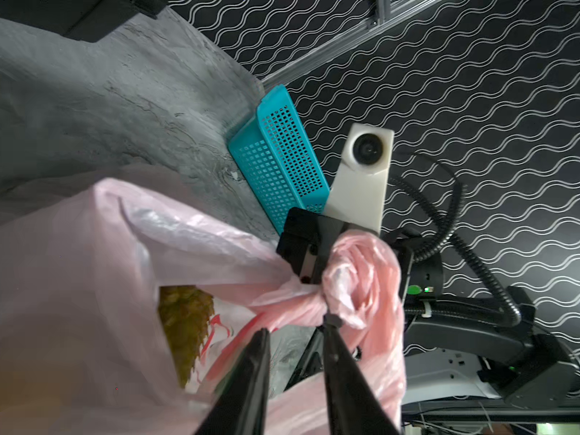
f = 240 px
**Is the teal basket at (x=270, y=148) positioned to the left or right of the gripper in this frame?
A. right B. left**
B

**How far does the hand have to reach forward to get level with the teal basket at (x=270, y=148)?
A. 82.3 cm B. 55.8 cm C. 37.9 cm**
C

